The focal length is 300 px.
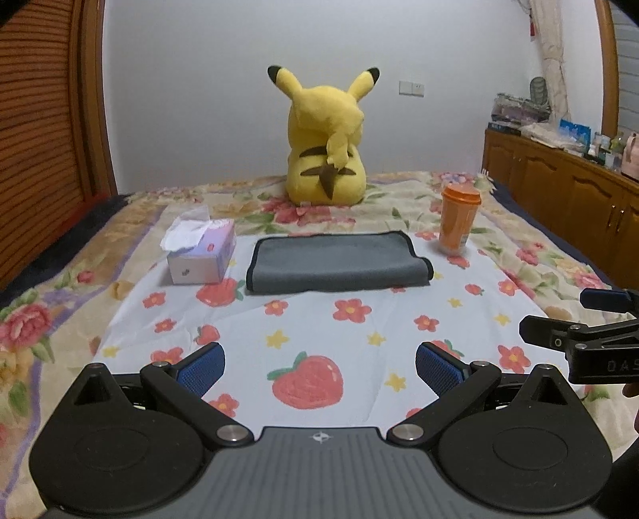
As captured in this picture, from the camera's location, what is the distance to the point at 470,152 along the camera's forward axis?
69.40 inches

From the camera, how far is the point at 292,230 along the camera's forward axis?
69.6cm

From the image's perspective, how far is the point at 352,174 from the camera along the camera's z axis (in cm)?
79.6

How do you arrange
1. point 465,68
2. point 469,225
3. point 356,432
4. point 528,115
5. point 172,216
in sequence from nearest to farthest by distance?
point 356,432 < point 469,225 < point 172,216 < point 528,115 < point 465,68

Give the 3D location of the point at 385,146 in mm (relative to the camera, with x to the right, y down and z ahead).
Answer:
(394, -822, 1721)

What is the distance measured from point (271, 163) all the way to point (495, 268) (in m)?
1.508

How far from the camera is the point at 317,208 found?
0.791 m

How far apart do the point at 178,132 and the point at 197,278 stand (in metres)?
1.532

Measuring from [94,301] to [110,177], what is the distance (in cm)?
161.3

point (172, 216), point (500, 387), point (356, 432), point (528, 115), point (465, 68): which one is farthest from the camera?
point (465, 68)

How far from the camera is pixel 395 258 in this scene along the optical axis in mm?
513

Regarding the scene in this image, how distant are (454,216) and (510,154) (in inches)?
58.12

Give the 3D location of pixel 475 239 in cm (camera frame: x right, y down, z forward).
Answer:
(37.2, -9.0, 65.5)

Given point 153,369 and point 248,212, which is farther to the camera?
point 248,212

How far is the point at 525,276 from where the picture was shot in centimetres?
52.4

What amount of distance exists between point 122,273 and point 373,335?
0.501m

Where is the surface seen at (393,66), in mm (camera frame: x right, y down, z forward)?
(432, -1277, 1432)

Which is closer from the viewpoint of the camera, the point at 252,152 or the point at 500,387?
the point at 500,387

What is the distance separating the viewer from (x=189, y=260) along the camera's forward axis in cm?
43.9

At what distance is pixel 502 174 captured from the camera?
159.7 centimetres

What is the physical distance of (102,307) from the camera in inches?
15.96

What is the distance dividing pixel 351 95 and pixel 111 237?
0.797 meters

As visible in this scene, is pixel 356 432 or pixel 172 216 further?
pixel 172 216
